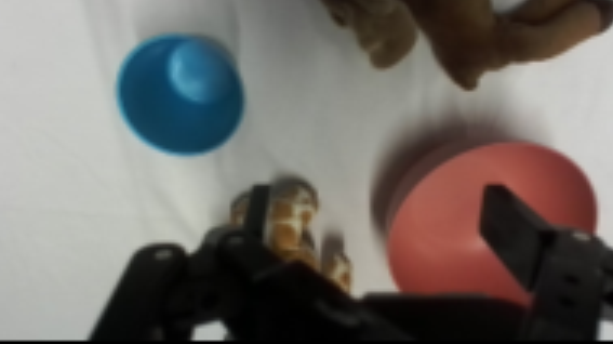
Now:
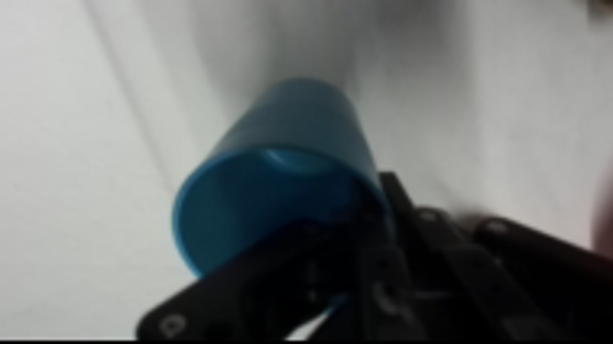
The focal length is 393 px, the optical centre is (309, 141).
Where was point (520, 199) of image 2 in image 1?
[323, 168]
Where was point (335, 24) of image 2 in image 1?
[198, 25]
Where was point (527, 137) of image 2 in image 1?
[326, 124]
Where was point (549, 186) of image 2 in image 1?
[341, 160]
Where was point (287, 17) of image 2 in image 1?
[162, 15]
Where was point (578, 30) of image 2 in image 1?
[355, 55]
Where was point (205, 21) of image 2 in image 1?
[100, 7]
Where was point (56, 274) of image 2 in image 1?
out of view
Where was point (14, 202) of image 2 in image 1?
out of view
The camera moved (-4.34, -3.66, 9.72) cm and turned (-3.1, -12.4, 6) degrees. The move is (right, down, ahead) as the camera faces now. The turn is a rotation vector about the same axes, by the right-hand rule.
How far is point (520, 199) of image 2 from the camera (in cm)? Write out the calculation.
In image 1: (323, 168)
Lens distortion: small
Without the rotation = (323, 168) rotated by (3.1, 12.4, -6) degrees = (412, 141)
Shift in x = 412 - 520 = -108 px
Pixels from centre = 412 - 309 = 103 px
Depth = (focal length × move right - pixels from centre × move ahead) / shift = (393 × (-4.34) - 103 × 9.72) / (-108) = (-1705.62 - 1001.16) / (-108) = -2706.78 / (-108) = 25.1 cm
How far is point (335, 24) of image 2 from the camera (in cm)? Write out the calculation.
In image 1: (198, 25)
Lens distortion: small
Without the rotation = (198, 25) rotated by (3.1, 12.4, -6) degrees = (272, 14)
Shift in x = 272 - 335 = -63 px
Pixels from centre = 272 - 309 = -37 px
Depth = (focal length × move right - pixels from centre × move ahead) / shift = (393 × (-4.34) - (-37) × 9.72) / (-63) = (-1705.62 - (-359.64)) / (-63) = -1345.98 / (-63) = 21.4 cm
